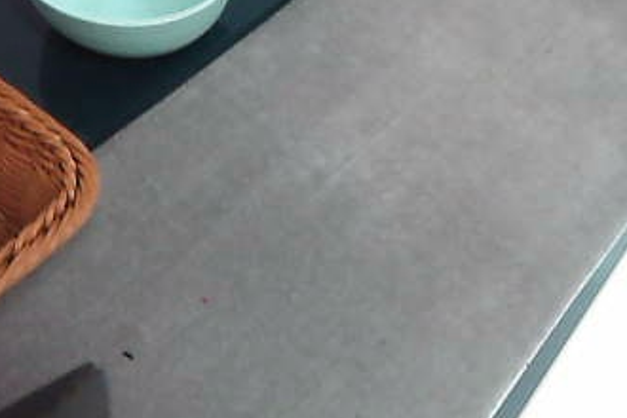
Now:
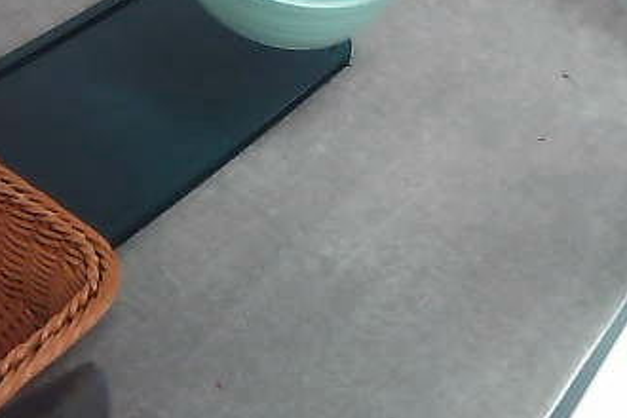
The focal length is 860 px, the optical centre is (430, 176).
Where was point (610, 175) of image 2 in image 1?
[618, 93]
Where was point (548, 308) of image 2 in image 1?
[547, 232]
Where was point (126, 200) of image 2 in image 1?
[104, 97]
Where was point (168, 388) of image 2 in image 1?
[150, 301]
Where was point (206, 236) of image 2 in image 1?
[190, 140]
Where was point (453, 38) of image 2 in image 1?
out of view
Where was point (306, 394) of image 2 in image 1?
[295, 312]
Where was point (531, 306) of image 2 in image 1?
[530, 229]
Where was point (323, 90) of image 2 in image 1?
out of view
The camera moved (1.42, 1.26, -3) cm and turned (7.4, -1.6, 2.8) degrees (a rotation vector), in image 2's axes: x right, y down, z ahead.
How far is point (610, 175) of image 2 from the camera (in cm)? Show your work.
Same point in image 1: (618, 93)
Lens distortion: small
Corrected for the turn = (618, 93) rotated by (-7.4, 1.6, -2.8) degrees = (641, 194)
Disparity in x = 641 - 610 = 31 px
Pixels from centre = 641 - 430 = 211 px
Depth = (focal length · move right - pixels from centre · move ahead) / disparity = (860 · 1.42 - 211 · (-3)) / 31 = (1221.2 - (-633)) / 31 = 1854.2 / 31 = 59.8 cm
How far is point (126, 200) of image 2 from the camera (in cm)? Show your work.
Same point in image 1: (104, 97)
Lens distortion: small
Corrected for the turn = (104, 97) rotated by (-7.4, 1.6, -2.8) degrees = (131, 224)
Disparity in y = 224 - 200 = 24 px
Pixels from centre = 224 - 176 = 48 px
Depth = (focal length · move down - pixels from centre · move ahead) / disparity = (860 · 1.26 - 48 · (-3)) / 24 = (1083.6 - (-144)) / 24 = 1227.6 / 24 = 51.1 cm
